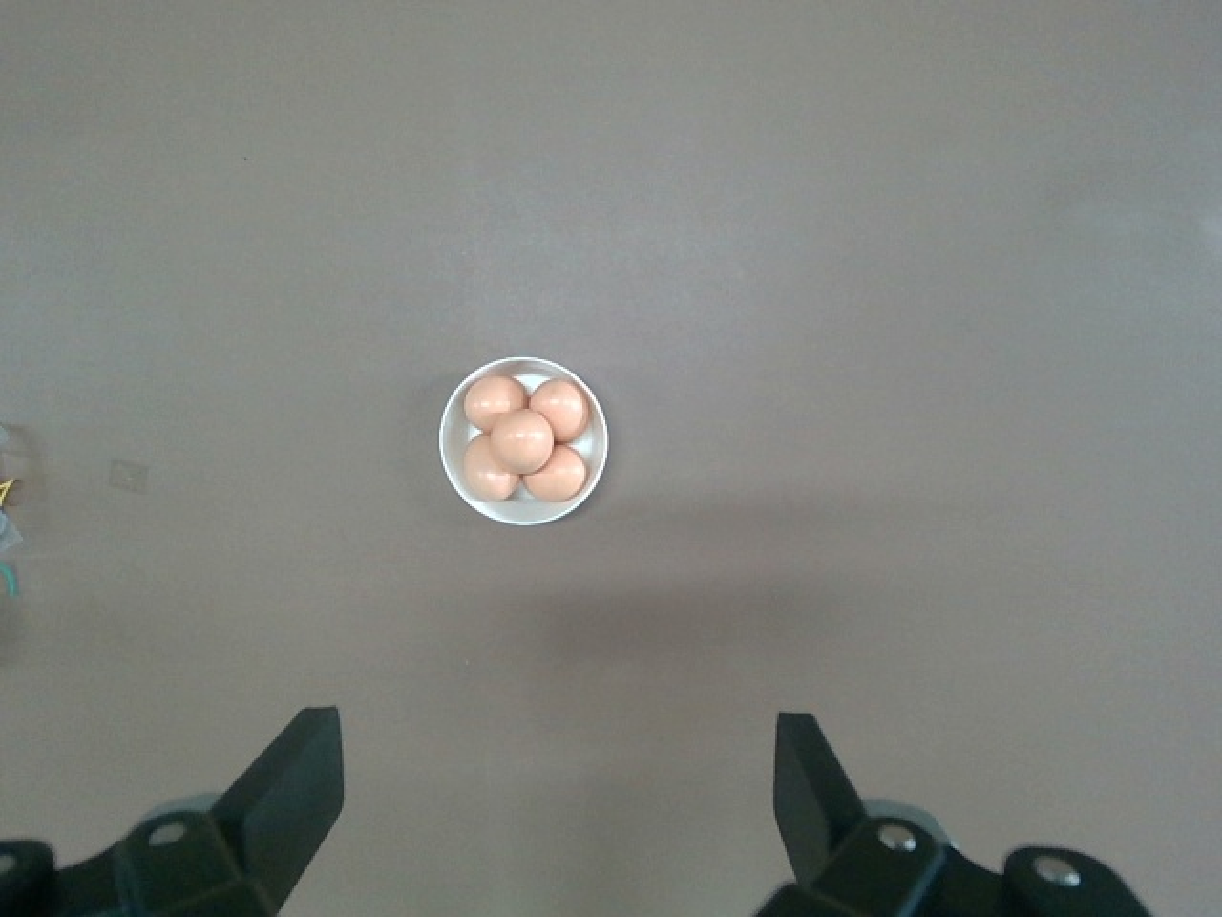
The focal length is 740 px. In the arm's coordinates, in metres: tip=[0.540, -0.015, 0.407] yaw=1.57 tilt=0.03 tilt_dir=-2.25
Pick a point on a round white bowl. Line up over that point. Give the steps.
Round white bowl: pixel (524, 369)
Going straight down, the gripper lands at: (610, 488)
Error right in the image ≈ -0.062 m
Error up in the image ≈ 0.091 m
Image right, in the arm's axes = (cos(yaw), sin(yaw)) = (cos(1.57), sin(1.57)) = (0.001, 1.000)
Image up, in the arm's axes = (-sin(yaw), cos(yaw)) = (-1.000, 0.001)
Move = error right × image right + error up × image up = -0.062 × (0.001, 1.000) + 0.091 × (-1.000, 0.001) = (-0.091, -0.062) m
Goal = tip + move = (0.540, -0.015) + (-0.091, -0.062) = (0.449, -0.077) m
Length of the move = √((-0.091)² + (-0.062)²) = 0.110 m
Lined up before the move (within 0.02 m)? 0.110 ≥ 0.02, so no
